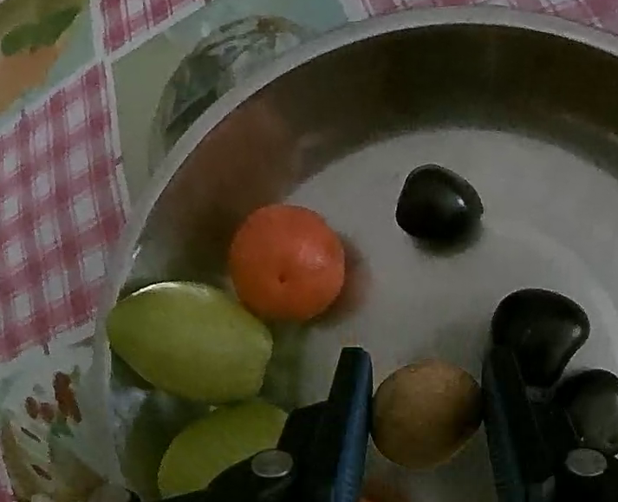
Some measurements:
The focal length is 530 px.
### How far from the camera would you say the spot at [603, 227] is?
Roughly 149 mm

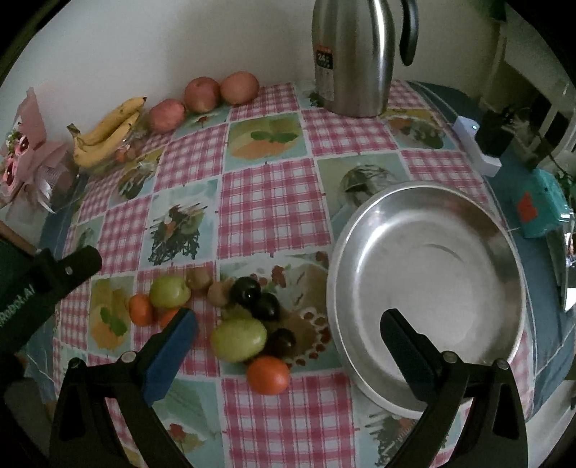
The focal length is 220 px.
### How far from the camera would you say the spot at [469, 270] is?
Roughly 181 mm

